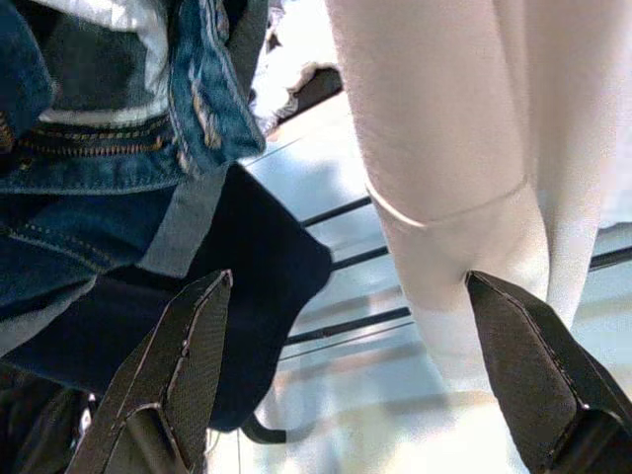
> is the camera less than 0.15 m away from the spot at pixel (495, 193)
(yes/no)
yes
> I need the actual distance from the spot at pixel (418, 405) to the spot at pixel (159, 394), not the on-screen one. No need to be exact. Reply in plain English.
About 0.70 m.
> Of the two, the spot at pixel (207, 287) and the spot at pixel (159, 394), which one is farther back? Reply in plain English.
The spot at pixel (207, 287) is deeper.
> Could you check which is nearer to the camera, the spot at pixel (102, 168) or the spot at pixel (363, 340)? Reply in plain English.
That would be the spot at pixel (102, 168).
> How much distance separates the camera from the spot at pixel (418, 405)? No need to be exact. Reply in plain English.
Its depth is about 0.68 m.
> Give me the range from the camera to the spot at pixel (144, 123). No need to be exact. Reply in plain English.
Maybe 0.20 m.
